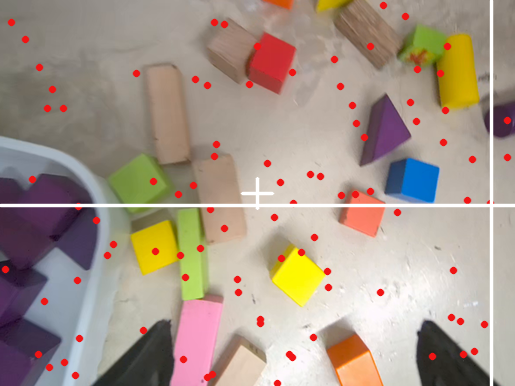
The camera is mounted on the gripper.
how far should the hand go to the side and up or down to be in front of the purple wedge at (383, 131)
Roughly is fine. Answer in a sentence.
The alignment correction needed for the purple wedge at (383, 131) in the end effector's frame is 70 millimetres to the right and 6 millimetres up.
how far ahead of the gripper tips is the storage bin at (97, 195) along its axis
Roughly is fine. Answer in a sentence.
The fingertips would come level with the storage bin at (97, 195) after a forward move of 84 millimetres.
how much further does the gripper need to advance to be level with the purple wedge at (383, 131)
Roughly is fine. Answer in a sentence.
The purple wedge at (383, 131) lies ahead of the gripper tips, along the gripper axis, by 161 millimetres.
